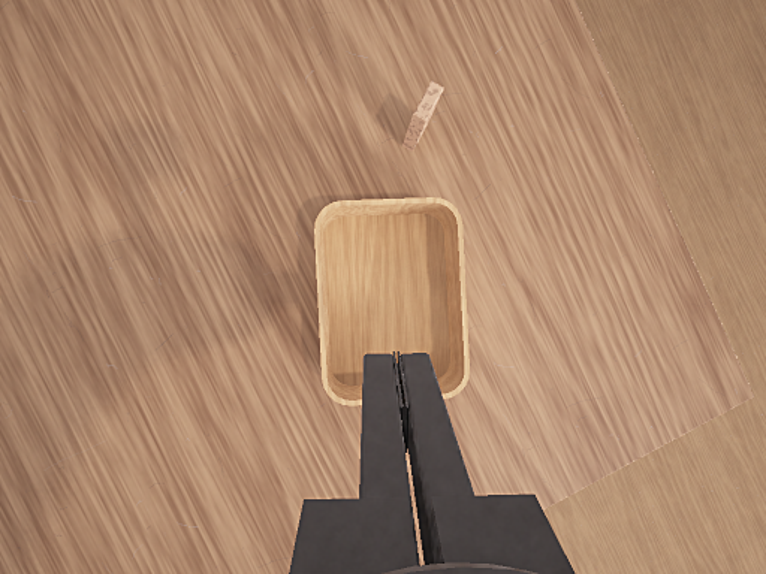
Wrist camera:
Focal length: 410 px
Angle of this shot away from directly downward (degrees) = 4
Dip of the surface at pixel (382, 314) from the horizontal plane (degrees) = 0
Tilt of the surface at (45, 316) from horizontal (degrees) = 0
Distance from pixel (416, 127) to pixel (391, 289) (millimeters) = 107
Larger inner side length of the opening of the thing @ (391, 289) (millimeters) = 118
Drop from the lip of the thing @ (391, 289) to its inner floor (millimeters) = 37
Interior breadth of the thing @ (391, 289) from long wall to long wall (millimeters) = 84
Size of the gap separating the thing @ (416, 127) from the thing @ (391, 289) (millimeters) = 41
